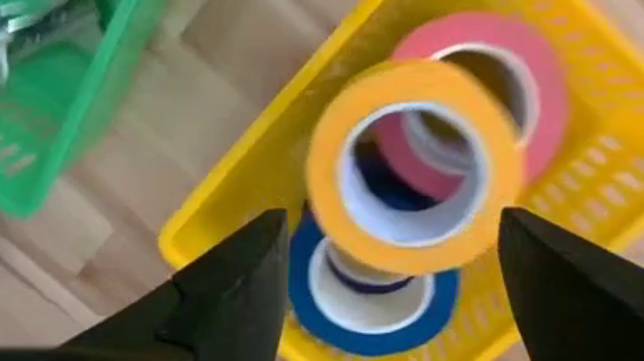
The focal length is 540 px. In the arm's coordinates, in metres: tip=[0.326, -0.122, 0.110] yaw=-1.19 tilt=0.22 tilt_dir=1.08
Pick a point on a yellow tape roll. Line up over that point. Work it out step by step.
Yellow tape roll: at (416, 162)
Spot straight below the gripper: (413, 155)
Gap right in the image ≈ 0.001 m
Gap up in the image ≈ -0.002 m
Image right, in the arm's axes = (cos(yaw), sin(yaw)) = (cos(-1.19), sin(-1.19)) = (0.372, -0.928)
Image up, in the arm's axes = (-sin(yaw), cos(yaw)) = (0.928, 0.372)
Move = gap right × image right + gap up × image up = 0.001 × (0.372, -0.928) + (-0.002) × (0.928, 0.372) = (-0.001, -0.002) m
Goal = tip + move = (0.326, -0.122) + (-0.001, -0.002) = (0.325, -0.124) m
Length of the move = √((-0.001)² + (-0.002)²) = 0.002 m
Lined up to begin with (within 0.02 m)? 0.002 < 0.02, so yes
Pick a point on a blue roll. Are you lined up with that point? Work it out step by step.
Blue roll: at (366, 303)
Spot straight below the gripper: (413, 155)
Gap right in the image ≈ -0.016 m
Gap up in the image ≈ -0.059 m
Image right, in the arm's axes = (cos(yaw), sin(yaw)) = (cos(-1.19), sin(-1.19)) = (0.372, -0.928)
Image up, in the arm's axes = (-sin(yaw), cos(yaw)) = (0.928, 0.372)
Move = gap right × image right + gap up × image up = -0.016 × (0.372, -0.928) + (-0.059) × (0.928, 0.372) = (-0.061, -0.007) m
Goal = tip + move = (0.326, -0.122) + (-0.061, -0.007) = (0.265, -0.129) m
Length of the move = √((-0.061)² + (-0.007)²) = 0.061 m
Lined up (within 0.02 m)? 0.061 ≥ 0.02, so no
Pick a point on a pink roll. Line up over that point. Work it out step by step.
Pink roll: at (533, 72)
Spot straight below the gripper: (413, 155)
Gap right in the image ≈ 0.036 m
Gap up in the image ≈ 0.028 m
Image right, in the arm's axes = (cos(yaw), sin(yaw)) = (cos(-1.19), sin(-1.19)) = (0.372, -0.928)
Image up, in the arm's axes = (-sin(yaw), cos(yaw)) = (0.928, 0.372)
Move = gap right × image right + gap up × image up = 0.036 × (0.372, -0.928) + 0.028 × (0.928, 0.372) = (0.039, -0.023) m
Goal = tip + move = (0.326, -0.122) + (0.039, -0.023) = (0.365, -0.145) m
Length of the move = √(0.039² + (-0.023)²) = 0.045 m
Lined up to begin with (within 0.02 m)? 0.045 ≥ 0.02, so no
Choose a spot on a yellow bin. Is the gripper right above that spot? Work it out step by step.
Yellow bin: at (608, 172)
Spot straight below the gripper: (413, 155)
Gap right in the image ≈ 0.069 m
Gap up in the image ≈ -0.009 m
Image right, in the arm's axes = (cos(yaw), sin(yaw)) = (cos(-1.19), sin(-1.19)) = (0.372, -0.928)
Image up, in the arm's axes = (-sin(yaw), cos(yaw)) = (0.928, 0.372)
Move = gap right × image right + gap up × image up = 0.069 × (0.372, -0.928) + (-0.009) × (0.928, 0.372) = (0.017, -0.067) m
Goal = tip + move = (0.326, -0.122) + (0.017, -0.067) = (0.343, -0.189) m
Length of the move = √(0.017² + (-0.067)²) = 0.069 m
Lined up (within 0.02 m)? 0.069 ≥ 0.02, so no
